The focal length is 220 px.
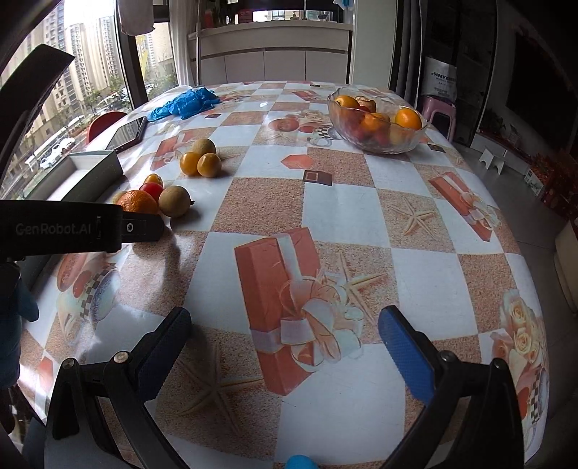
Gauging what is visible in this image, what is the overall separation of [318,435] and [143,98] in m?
1.643

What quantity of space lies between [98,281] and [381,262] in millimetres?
206

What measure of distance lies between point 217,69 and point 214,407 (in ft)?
5.912

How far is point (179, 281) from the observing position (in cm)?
12.6

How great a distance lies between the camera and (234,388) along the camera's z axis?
90 millimetres

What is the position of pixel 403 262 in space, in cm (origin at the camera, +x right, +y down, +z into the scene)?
(8.0, 1.1, 13.3)

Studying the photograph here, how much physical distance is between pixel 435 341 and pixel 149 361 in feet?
0.467

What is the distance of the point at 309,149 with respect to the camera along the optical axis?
0.222m

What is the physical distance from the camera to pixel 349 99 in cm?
20.5

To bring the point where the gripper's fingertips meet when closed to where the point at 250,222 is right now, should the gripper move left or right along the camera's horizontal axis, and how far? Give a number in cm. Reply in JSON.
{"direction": "left", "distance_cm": 2.5}

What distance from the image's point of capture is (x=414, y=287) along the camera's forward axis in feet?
0.398

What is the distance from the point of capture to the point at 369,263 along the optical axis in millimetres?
134

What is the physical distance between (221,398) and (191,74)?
1866mm

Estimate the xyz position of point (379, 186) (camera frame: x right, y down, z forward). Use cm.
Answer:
(8.6, -5.4, 18.2)

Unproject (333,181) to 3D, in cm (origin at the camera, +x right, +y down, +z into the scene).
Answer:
(4.3, -5.7, 18.6)

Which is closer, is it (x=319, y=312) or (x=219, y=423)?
(x=219, y=423)

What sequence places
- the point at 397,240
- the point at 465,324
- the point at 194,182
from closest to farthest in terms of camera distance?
the point at 465,324 < the point at 397,240 < the point at 194,182

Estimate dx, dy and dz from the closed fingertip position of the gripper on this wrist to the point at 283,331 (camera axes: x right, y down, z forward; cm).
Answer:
(-0.1, 0.7, -2.0)

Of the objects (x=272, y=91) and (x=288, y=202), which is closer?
(x=288, y=202)

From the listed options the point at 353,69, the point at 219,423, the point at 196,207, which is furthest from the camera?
the point at 353,69

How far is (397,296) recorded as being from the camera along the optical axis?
0.390 feet

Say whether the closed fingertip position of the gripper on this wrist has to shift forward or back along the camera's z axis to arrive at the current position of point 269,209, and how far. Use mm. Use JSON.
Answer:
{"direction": "forward", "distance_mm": 34}

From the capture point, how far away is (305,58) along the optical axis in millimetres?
1092

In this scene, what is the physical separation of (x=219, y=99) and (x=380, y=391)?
0.506 metres

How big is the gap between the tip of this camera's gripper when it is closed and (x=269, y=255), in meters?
0.033

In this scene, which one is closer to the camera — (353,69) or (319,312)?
(319,312)

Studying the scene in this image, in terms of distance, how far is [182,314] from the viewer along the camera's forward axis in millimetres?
98
